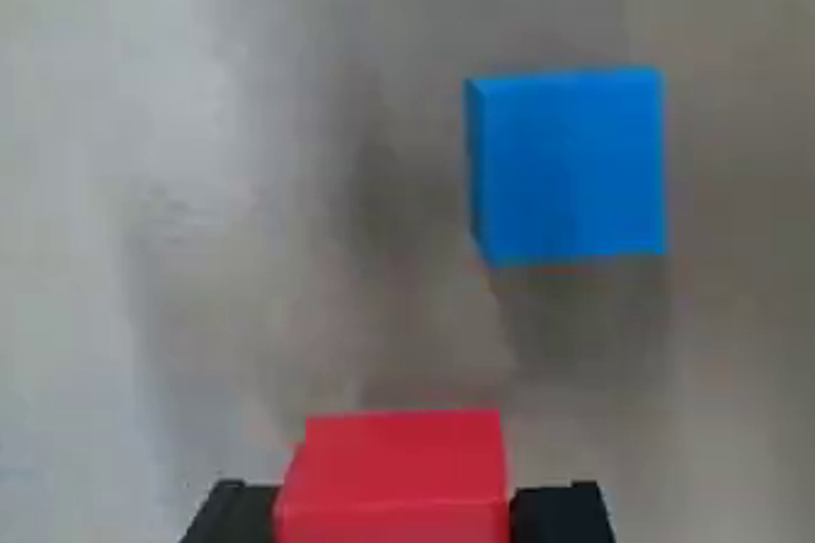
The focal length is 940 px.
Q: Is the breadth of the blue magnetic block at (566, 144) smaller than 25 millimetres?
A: no
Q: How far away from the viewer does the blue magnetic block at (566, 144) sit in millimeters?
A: 179
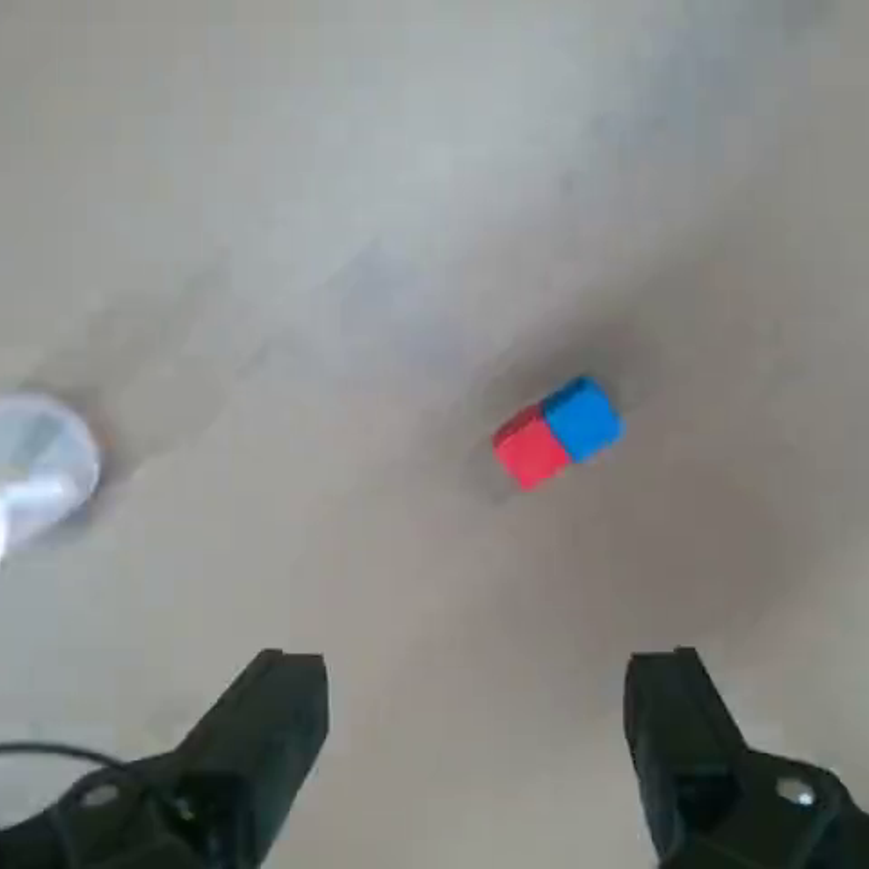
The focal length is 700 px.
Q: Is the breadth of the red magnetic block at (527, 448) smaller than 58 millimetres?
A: yes
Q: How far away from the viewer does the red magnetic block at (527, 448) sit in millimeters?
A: 416
